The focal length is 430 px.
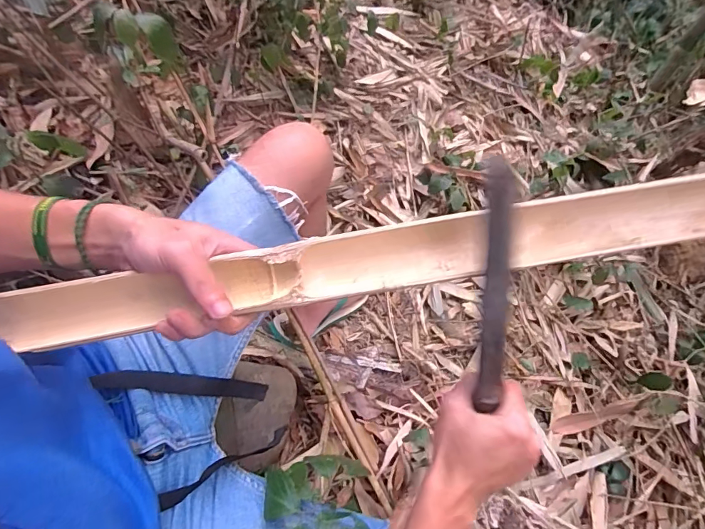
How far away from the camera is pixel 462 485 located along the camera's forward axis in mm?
363

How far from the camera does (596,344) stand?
1165 millimetres

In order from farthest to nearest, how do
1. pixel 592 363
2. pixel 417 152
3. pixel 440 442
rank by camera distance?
pixel 417 152, pixel 592 363, pixel 440 442

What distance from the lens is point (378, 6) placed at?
164.1 cm

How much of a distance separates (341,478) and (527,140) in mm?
1182

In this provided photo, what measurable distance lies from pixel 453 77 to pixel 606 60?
43.14 inches

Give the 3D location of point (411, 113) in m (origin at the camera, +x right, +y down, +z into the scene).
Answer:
(0.195, -0.494, 1.384)

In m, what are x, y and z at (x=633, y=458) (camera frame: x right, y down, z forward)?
(0.686, 0.471, 1.014)

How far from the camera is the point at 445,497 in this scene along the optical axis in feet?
1.197

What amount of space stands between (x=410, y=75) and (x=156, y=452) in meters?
1.354

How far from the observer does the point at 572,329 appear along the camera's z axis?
3.851 ft

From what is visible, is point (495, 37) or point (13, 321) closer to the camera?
point (13, 321)

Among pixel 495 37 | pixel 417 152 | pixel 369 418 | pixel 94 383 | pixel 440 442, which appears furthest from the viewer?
pixel 495 37

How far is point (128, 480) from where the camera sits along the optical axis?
40.4 cm

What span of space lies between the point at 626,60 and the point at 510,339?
1.756 m

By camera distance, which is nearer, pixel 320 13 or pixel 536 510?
pixel 536 510

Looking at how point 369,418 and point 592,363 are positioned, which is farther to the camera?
point 592,363

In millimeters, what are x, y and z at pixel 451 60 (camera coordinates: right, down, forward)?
(350, -715, 1485)

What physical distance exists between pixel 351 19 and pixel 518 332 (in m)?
1.252

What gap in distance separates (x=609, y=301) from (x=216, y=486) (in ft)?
3.962

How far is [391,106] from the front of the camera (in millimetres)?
1387

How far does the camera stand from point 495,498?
0.909 m

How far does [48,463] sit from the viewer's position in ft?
1.012
